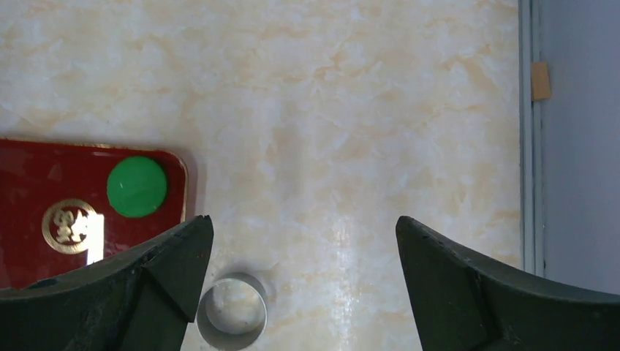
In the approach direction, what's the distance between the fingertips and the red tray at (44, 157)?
14.7 cm
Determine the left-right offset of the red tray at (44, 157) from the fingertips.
27.3 cm to the left
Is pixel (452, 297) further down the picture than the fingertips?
yes
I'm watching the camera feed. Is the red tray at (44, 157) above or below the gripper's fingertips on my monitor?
above
